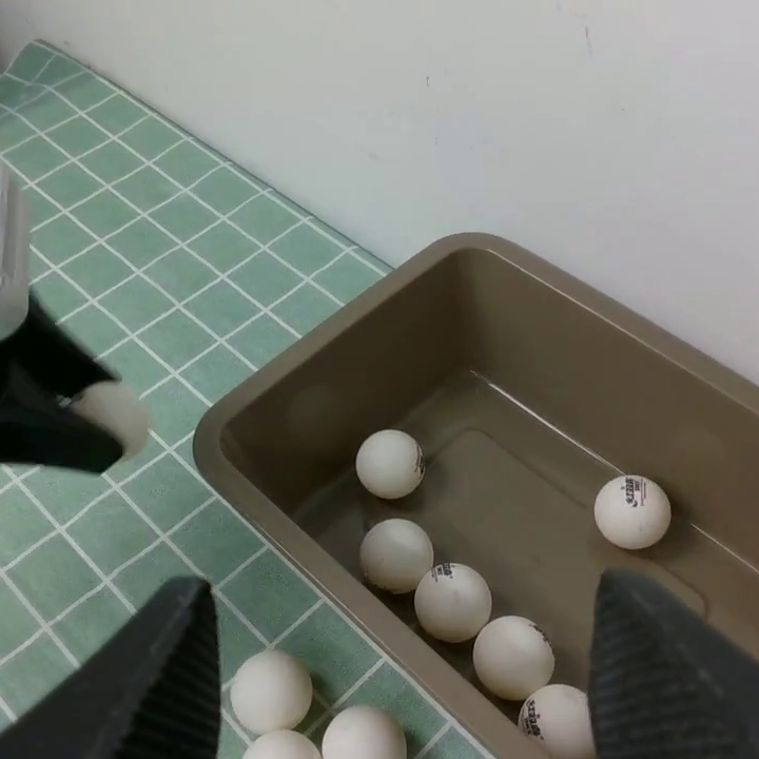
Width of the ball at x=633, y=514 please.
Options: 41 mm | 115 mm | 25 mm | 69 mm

41 mm

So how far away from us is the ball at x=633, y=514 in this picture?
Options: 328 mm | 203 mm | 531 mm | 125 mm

531 mm

